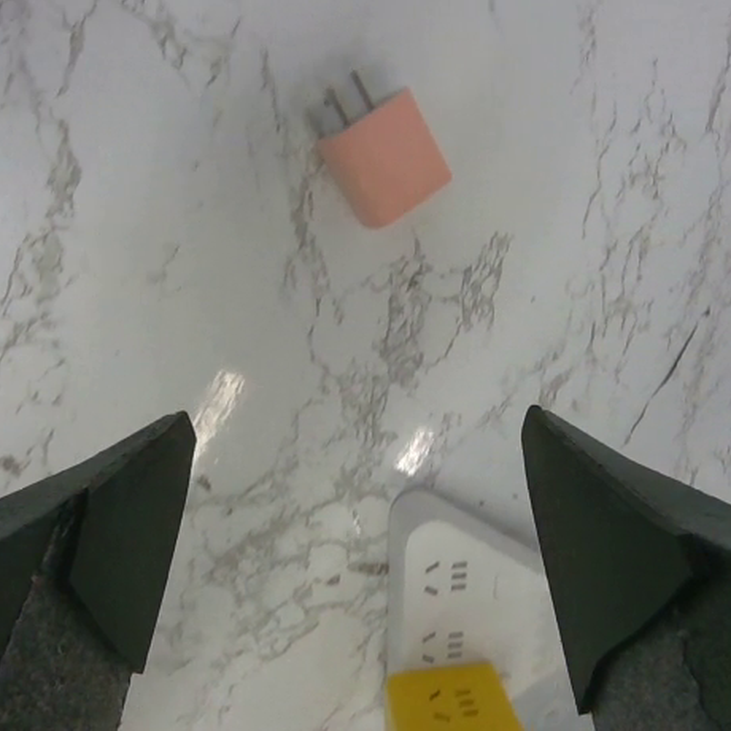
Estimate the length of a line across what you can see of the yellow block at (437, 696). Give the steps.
Real span ≈ 5.9 cm
Opposite edges: (386, 696), (506, 696)
Span in the image = 506 − 386 = 120 px
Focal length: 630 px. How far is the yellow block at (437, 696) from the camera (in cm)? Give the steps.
Depth = focal length × real span ÷ span in the image = 630 × 5.9 ÷ 120 = 31.0 cm
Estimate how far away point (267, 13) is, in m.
0.245
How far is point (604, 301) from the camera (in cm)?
34.8
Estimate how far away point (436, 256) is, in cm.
30.1
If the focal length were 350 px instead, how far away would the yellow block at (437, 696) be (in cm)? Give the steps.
Depth = focal length × real span ÷ span in the image = 350 × 5.9 ÷ 120 = 17.2 cm
